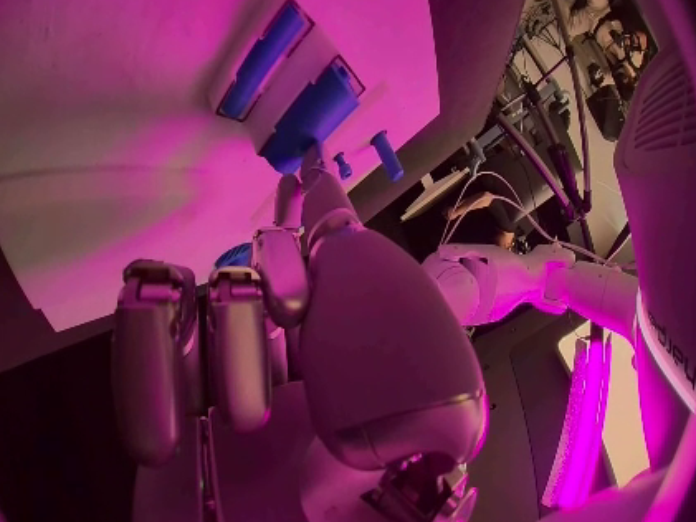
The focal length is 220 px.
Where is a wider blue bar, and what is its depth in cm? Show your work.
Location: (314, 119)
Edges: (294, 101), (329, 134)
Size in the image = √((329 − 294)² + (134 − 101)²) = 48 px
Physical size ≈ 2.4 cm
Depth = focal length × physical size / size in the image = 220 × 2.4 / 48 = 11.0 cm
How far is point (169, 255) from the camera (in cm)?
19.1
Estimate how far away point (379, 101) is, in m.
0.172
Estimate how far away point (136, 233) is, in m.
0.136
